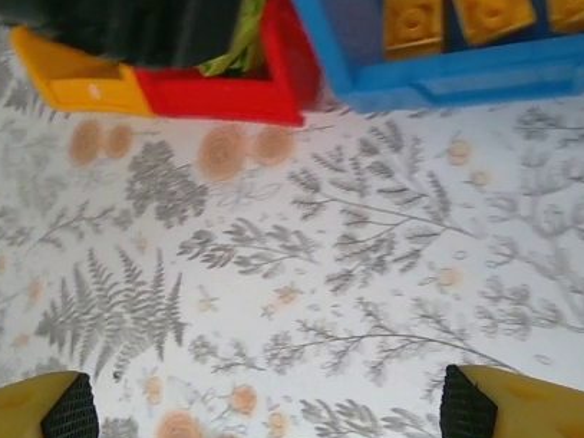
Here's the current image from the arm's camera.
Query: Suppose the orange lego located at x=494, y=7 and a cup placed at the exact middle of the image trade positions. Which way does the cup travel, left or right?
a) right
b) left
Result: a) right
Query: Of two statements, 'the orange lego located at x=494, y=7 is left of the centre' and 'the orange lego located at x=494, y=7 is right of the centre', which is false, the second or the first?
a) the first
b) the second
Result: a) the first
